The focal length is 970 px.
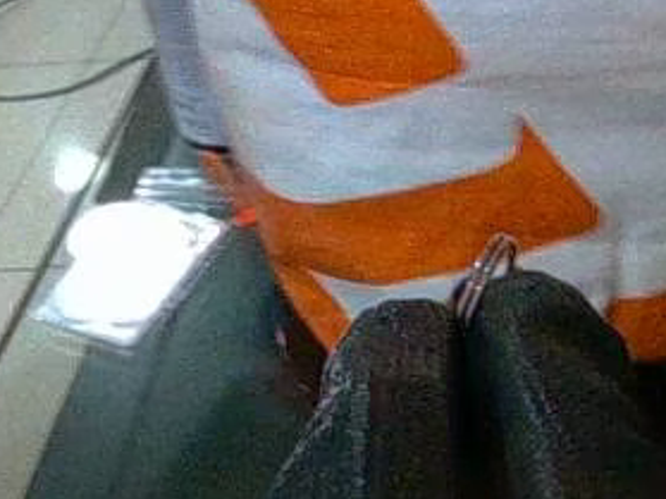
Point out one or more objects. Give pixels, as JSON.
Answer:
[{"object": "metal key ring", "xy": [488, 261]}]

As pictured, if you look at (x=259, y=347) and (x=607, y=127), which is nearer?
(x=607, y=127)

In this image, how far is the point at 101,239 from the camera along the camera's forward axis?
1.381 feet

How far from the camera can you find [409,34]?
9.59 inches

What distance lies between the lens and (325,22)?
0.821 feet

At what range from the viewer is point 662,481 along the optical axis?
0.066 m

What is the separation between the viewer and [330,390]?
7.7 centimetres

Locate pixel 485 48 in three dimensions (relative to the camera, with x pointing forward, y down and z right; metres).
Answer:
(0.240, -0.050, 0.039)

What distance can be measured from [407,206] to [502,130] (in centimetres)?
3.9

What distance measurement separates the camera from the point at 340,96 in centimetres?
26.2

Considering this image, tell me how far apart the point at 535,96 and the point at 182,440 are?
18.0cm

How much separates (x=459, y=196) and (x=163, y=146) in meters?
0.224

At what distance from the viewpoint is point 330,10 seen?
0.248 m

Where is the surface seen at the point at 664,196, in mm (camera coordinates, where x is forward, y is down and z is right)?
(258, -14, 91)

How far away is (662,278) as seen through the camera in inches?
10.97

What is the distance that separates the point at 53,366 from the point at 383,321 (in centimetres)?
32.4
